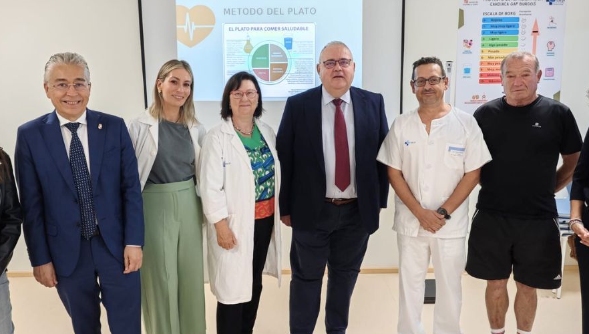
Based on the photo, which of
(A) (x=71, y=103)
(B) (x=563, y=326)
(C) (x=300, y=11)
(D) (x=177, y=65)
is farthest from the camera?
(C) (x=300, y=11)

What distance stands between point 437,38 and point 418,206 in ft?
6.31

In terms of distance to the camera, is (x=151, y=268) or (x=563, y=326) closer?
(x=151, y=268)

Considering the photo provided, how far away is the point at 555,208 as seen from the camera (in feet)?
8.33

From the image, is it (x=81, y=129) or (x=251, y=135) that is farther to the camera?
(x=251, y=135)

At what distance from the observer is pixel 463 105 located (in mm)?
3938

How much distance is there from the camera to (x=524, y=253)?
2.53 metres

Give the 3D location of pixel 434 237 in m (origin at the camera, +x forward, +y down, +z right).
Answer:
(2.56, 0.38, 0.76)

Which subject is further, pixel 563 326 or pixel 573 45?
pixel 573 45

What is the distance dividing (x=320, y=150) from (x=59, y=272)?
136 cm

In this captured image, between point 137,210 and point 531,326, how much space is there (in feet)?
7.74

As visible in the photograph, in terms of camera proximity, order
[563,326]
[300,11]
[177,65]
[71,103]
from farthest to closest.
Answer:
[300,11] → [563,326] → [177,65] → [71,103]

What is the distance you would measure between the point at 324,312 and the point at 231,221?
1410 mm

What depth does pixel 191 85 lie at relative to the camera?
2.41 m

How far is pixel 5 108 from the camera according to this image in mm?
3865

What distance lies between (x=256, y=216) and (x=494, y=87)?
100 inches

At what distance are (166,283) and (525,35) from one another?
133 inches

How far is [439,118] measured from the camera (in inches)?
98.1

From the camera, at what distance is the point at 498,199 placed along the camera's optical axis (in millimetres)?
2534

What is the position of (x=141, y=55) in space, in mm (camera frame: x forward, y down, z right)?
(3797, -914, -1251)

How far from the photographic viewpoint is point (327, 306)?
2.84 meters

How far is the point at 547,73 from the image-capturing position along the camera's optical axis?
3.90m

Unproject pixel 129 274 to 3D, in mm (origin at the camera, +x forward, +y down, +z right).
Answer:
(2134, 490, -753)
